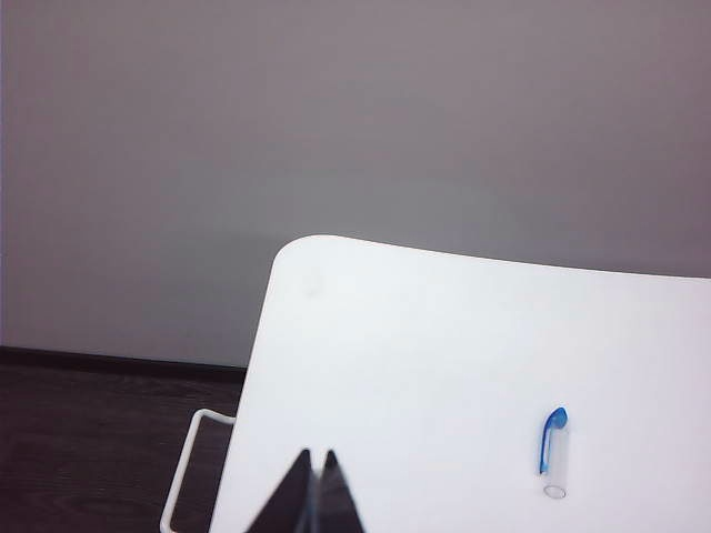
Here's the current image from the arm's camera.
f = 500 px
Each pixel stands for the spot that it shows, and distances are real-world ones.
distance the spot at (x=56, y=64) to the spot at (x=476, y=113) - 60.9cm.
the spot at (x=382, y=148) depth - 78.9cm.
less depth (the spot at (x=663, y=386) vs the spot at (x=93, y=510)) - The spot at (x=663, y=386).
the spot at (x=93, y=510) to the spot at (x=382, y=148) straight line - 82.9cm.
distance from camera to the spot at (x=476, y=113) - 74.9cm.
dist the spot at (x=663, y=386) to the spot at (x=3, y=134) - 94.2cm.
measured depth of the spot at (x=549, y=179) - 81.6cm.
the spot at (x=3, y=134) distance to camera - 79.5cm.
